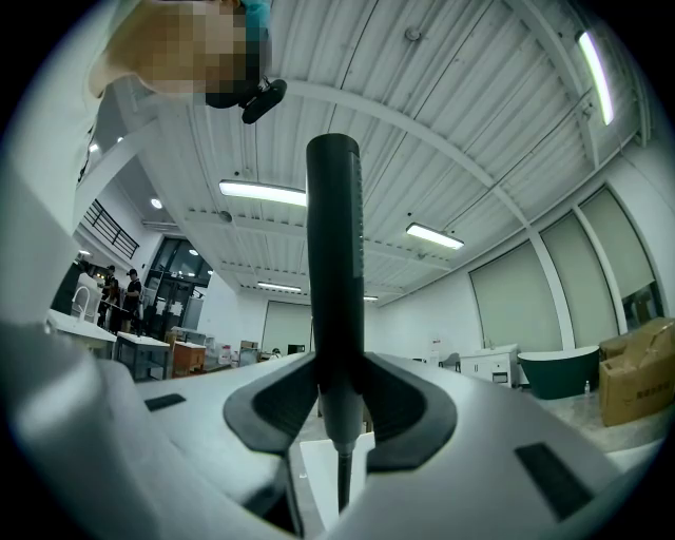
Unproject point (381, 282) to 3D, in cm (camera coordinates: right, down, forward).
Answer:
(125.8, 25.5, 489.4)

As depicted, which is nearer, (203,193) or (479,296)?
(203,193)

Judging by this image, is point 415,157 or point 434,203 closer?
point 415,157

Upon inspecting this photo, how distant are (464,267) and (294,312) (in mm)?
5553

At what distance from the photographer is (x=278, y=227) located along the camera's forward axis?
247.4cm

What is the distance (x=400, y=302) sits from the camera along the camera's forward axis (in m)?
5.472

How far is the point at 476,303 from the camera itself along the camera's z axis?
2.916 metres

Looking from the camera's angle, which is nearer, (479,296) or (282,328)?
(479,296)

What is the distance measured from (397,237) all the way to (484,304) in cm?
244.3

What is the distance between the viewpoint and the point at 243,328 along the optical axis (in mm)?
4870

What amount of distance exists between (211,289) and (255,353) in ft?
9.403

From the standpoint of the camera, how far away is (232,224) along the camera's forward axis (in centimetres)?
225.2

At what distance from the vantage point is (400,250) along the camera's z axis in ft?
10.187

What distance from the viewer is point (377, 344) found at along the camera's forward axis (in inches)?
235.35

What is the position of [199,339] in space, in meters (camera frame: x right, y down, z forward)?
(-4.124, 1.904, 3.583)

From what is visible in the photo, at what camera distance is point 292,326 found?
18.153 ft

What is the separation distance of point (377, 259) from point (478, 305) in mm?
2548
